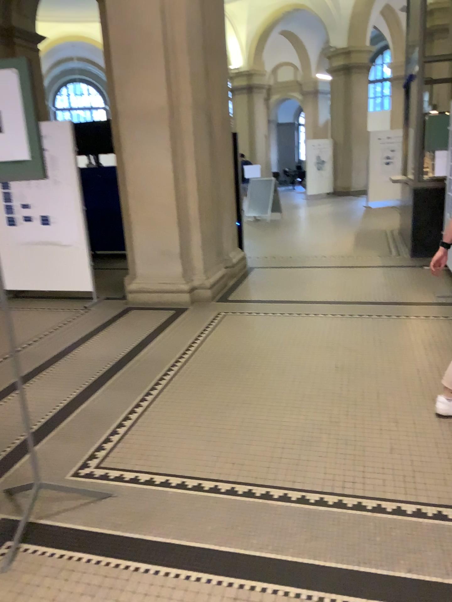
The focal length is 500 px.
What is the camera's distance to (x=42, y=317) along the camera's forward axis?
4.97 m

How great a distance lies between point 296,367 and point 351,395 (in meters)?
0.53

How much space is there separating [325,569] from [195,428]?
115cm

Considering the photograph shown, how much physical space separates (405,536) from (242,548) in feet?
2.04

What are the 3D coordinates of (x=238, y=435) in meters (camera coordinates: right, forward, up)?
(0.07, 2.69, -0.75)

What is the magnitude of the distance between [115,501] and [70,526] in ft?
0.71

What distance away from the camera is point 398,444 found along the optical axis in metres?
2.52

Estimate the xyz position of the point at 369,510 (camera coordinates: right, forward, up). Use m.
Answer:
(0.59, 2.06, -0.89)

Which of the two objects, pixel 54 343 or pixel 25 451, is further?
pixel 54 343

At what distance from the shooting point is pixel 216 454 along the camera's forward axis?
2.53m

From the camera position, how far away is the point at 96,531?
2035mm

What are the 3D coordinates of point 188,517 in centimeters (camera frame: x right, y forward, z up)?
(-15, 209, -93)

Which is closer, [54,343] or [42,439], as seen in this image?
[42,439]

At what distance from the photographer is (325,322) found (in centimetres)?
438

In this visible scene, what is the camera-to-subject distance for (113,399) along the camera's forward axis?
10.3ft

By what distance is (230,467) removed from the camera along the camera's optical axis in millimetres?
2406

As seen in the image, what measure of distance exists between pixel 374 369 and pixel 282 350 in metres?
0.71

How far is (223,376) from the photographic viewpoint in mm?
3406

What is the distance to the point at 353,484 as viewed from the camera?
2.23 meters

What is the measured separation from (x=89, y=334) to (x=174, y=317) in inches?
31.4
